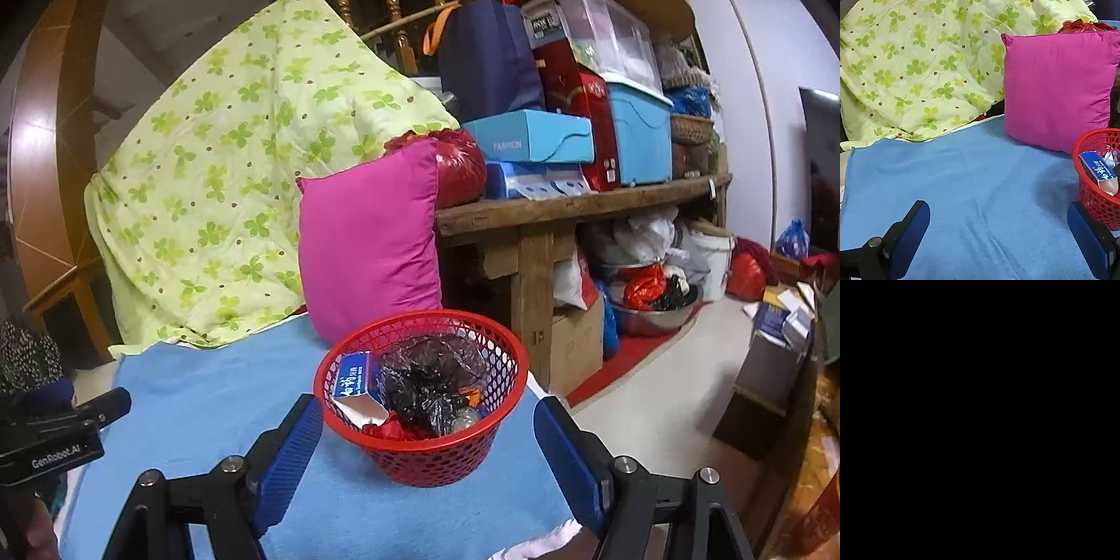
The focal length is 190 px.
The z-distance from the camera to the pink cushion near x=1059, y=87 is 45 cm.
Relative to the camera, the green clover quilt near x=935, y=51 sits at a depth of 99 cm.
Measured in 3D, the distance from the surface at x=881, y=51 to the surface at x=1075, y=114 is 105 cm.
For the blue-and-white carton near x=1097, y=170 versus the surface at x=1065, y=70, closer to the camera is the blue-and-white carton near x=1097, y=170.
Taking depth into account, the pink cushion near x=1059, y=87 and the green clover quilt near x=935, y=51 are 81 cm apart.
